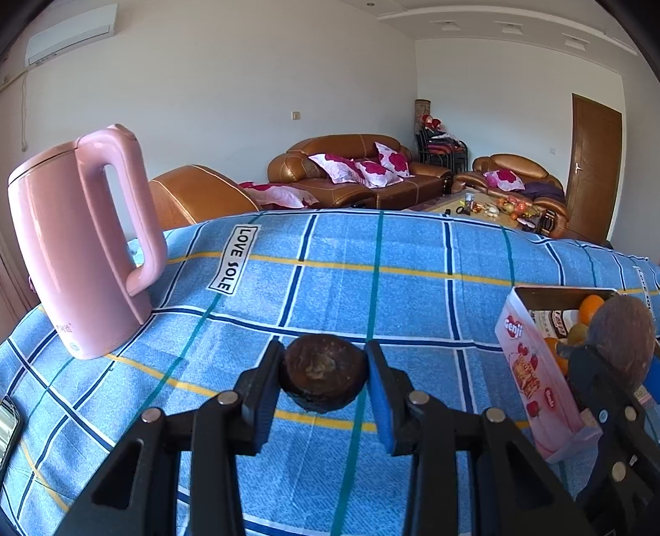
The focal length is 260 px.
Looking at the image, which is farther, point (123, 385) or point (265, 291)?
point (265, 291)

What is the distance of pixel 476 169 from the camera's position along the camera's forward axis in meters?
3.093

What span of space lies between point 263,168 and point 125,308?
2358 mm

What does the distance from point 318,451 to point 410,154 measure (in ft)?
12.415

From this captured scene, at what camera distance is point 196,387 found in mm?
167

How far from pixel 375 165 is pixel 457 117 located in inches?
90.61

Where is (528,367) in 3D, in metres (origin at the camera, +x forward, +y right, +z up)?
(0.146, 0.152, -0.073)

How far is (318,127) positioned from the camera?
2553 mm

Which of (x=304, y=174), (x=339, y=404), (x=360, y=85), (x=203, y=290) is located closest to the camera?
(x=339, y=404)

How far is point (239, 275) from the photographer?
27.3cm

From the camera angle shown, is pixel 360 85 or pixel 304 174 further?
pixel 360 85

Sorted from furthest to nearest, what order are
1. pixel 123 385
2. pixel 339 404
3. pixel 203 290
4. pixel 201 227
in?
1. pixel 201 227
2. pixel 203 290
3. pixel 123 385
4. pixel 339 404

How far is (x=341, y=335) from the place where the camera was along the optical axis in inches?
8.66

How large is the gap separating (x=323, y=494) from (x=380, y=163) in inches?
116.60

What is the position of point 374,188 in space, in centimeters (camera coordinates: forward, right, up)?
(216.7, 38.2, 68.7)

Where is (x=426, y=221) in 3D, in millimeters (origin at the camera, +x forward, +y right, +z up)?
(288, 113, 56)

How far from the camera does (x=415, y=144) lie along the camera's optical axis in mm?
3732

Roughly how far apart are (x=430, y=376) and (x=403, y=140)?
414.0cm

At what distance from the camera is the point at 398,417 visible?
2.70 inches

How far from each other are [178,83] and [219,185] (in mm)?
1458

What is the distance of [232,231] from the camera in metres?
0.307

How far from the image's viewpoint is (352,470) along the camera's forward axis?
0.388 feet
